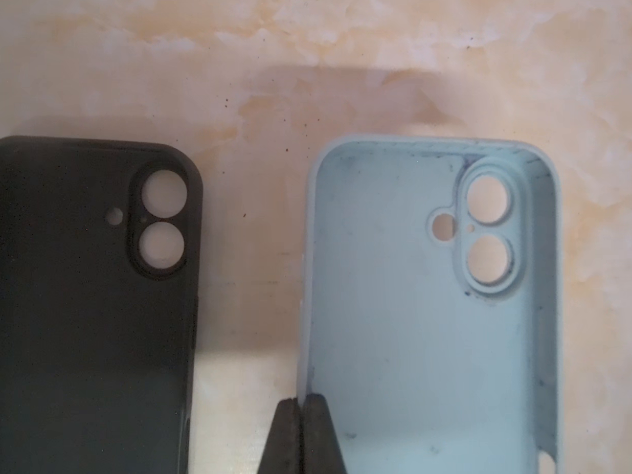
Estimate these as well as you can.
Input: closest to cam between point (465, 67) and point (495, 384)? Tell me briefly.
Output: For point (465, 67) versus point (495, 384), closer to the camera is point (495, 384).
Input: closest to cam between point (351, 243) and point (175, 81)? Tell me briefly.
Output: For point (351, 243) versus point (175, 81), closer to the camera is point (351, 243).
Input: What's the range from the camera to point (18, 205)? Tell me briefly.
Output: Point (18, 205) appears at a camera distance of 4.5 in.
